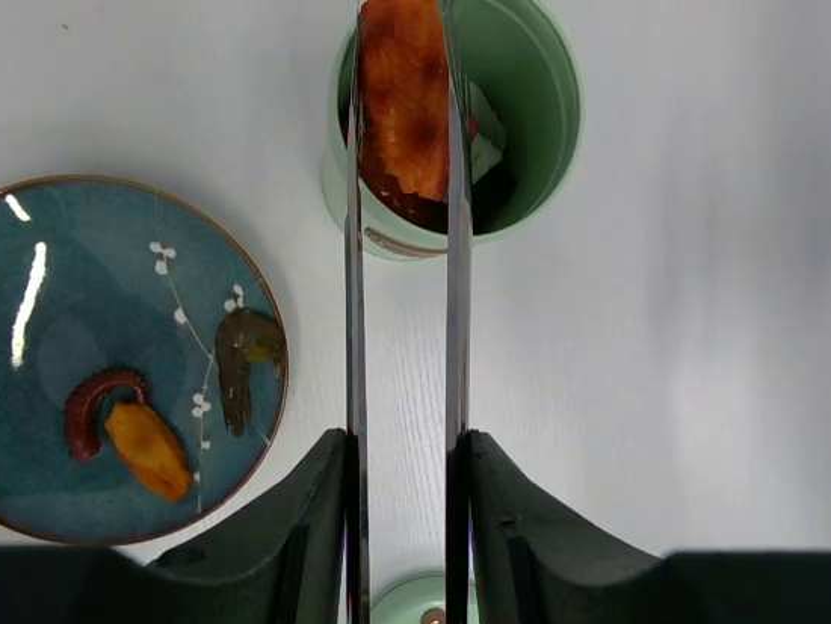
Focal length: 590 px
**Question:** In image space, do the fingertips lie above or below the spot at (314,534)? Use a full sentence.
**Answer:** In the photo, the fingertips are above the spot at (314,534).

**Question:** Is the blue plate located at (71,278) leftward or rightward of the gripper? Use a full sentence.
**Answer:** In the photo, the blue plate located at (71,278) is found to the left of the gripper.

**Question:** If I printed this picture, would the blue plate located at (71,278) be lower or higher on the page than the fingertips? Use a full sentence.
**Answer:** The blue plate located at (71,278) is higher in the picture.

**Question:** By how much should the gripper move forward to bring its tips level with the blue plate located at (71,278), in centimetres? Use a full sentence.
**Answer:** Looking down the gripper's axis, the fingertips are behind the blue plate located at (71,278) by 17.9 centimetres.

